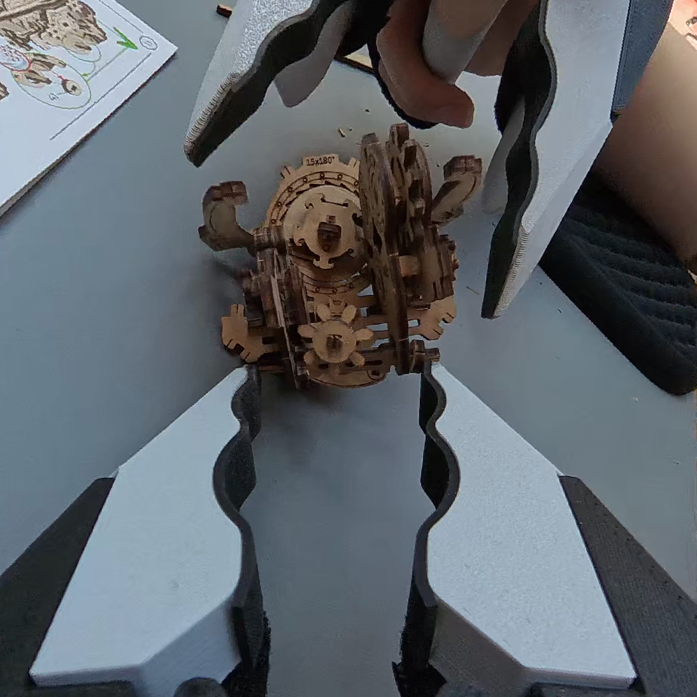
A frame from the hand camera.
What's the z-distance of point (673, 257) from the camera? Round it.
~15 inches.

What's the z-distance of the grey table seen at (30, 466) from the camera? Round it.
~5 inches.

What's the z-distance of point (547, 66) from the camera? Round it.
~6 inches.

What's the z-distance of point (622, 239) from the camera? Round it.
~14 inches.

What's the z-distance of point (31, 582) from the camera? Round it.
~3 inches.

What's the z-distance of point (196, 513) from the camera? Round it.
~3 inches.

